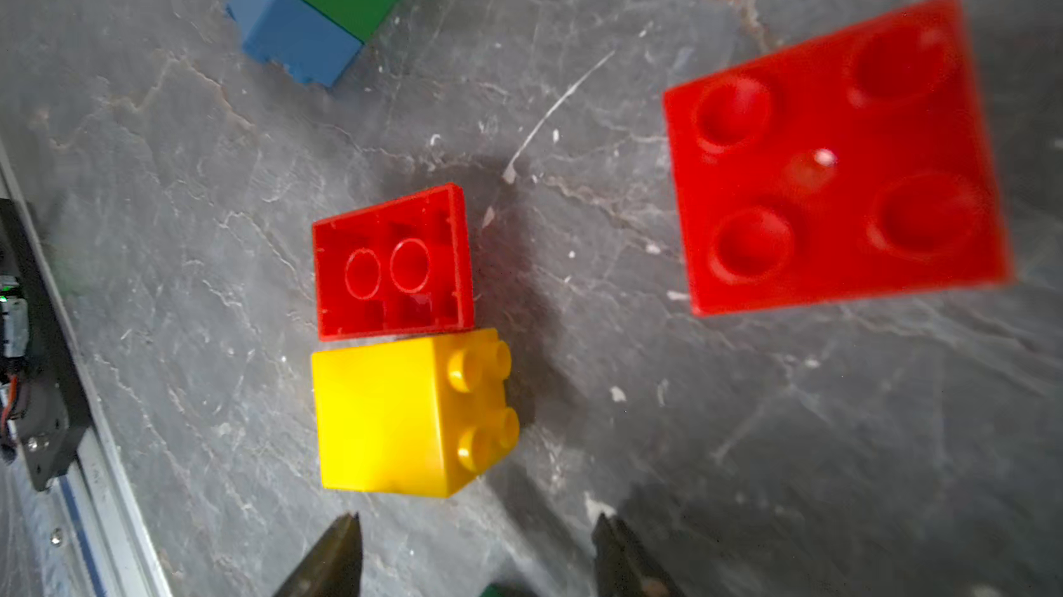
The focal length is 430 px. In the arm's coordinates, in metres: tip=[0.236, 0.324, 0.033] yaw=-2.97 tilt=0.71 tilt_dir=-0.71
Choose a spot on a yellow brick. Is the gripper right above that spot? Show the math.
Yellow brick: pixel (399, 418)
Spot straight below the gripper: (523, 501)
Error right in the picture ≈ -0.016 m
Error up in the picture ≈ 0.024 m
Picture right, in the arm's axes = (cos(yaw), sin(yaw)) = (cos(-2.97), sin(-2.97)) = (-0.985, -0.171)
Picture up, in the arm's axes = (-sin(yaw), cos(yaw)) = (0.171, -0.985)
Move = error right × picture right + error up × picture up = -0.016 × (-0.985, -0.171) + 0.024 × (0.171, -0.985) = (0.020, -0.021) m
Target = tip + move = (0.236, 0.324) + (0.020, -0.021) = (0.256, 0.303) m
Length of the move = √(0.020² + (-0.021)²) = 0.029 m
Lined up (within 0.02 m)? 0.029 ≥ 0.02, so no
